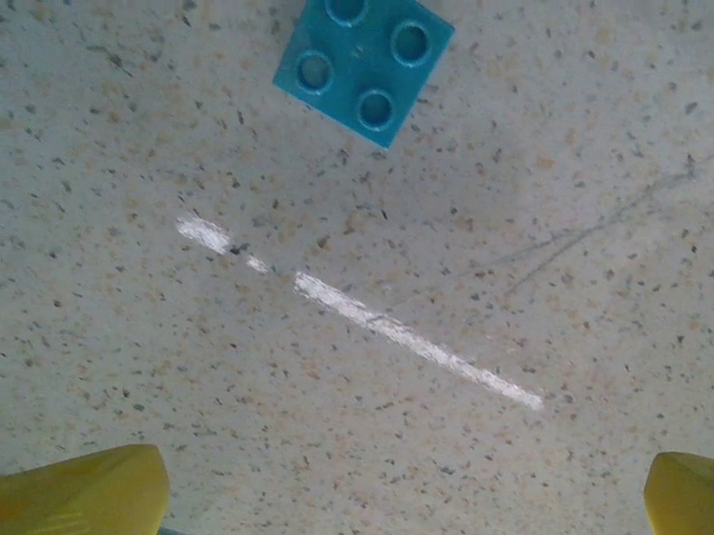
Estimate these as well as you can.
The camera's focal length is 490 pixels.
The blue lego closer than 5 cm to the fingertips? No.
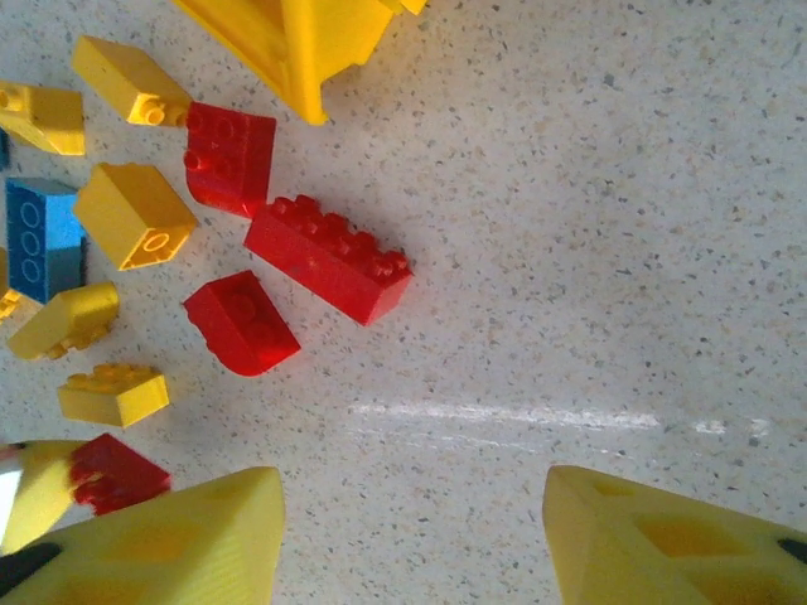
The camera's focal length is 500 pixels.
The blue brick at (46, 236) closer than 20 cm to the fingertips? No.
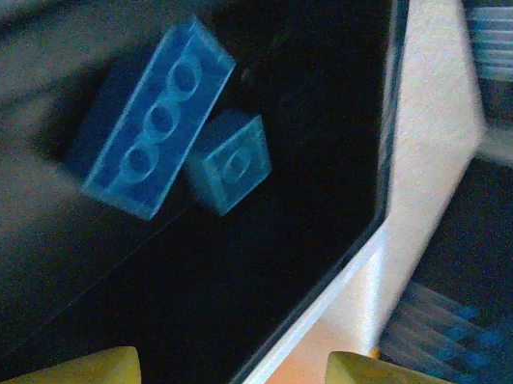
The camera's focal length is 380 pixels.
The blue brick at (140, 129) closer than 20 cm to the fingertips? Yes.
